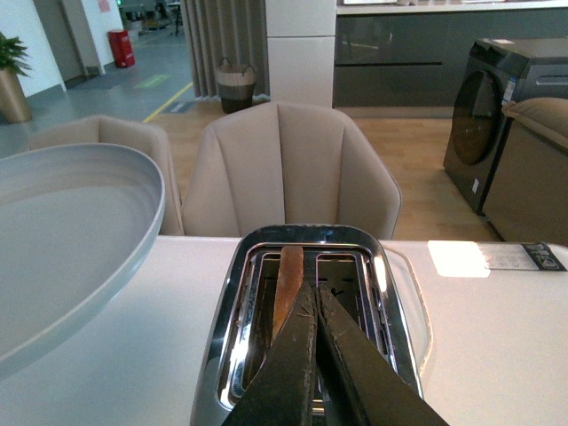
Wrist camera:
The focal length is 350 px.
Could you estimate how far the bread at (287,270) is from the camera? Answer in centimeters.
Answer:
28.7 centimeters
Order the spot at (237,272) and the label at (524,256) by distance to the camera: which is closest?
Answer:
the spot at (237,272)
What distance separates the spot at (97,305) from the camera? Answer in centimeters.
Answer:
15.8 centimeters
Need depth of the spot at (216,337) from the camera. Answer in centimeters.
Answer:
27.4 centimeters
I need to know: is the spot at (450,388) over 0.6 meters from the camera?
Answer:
no
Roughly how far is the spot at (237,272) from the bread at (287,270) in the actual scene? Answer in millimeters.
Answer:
70 millimeters
